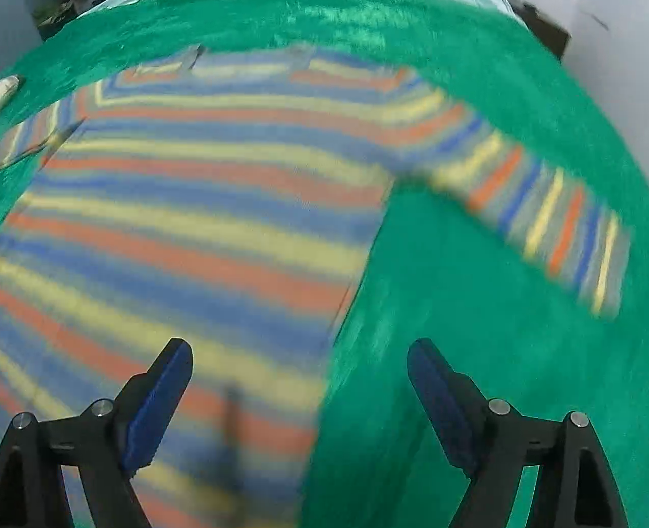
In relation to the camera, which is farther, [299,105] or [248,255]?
[299,105]

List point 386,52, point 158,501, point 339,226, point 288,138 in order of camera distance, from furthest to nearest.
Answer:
point 386,52 → point 288,138 → point 339,226 → point 158,501

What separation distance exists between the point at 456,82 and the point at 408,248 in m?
0.25

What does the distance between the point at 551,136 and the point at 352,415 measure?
0.35m

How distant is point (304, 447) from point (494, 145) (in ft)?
0.94

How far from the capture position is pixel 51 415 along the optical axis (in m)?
0.13

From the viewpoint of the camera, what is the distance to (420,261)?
0.20 m

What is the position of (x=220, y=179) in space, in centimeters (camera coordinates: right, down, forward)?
(-7.7, -6.3, 21.9)

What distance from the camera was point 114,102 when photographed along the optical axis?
0.930 ft

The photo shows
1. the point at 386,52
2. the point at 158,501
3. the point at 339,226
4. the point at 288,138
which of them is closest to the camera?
the point at 158,501

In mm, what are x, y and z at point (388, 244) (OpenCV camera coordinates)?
(41, -12, 198)

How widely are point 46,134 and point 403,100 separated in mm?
434

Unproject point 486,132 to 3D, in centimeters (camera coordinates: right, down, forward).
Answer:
(16.1, -12.6, 25.8)

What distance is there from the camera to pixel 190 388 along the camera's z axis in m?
0.15

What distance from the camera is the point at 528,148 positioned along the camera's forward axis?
0.26 m

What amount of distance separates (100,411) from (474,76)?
44.8 centimetres

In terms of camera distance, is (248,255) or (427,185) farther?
(427,185)

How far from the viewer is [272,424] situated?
14.4 centimetres

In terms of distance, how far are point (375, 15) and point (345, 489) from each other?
0.60m

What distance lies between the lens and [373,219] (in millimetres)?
205

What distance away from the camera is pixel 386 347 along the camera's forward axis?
0.552 ft

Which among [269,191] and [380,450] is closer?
[380,450]

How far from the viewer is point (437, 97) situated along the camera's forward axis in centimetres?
27.3
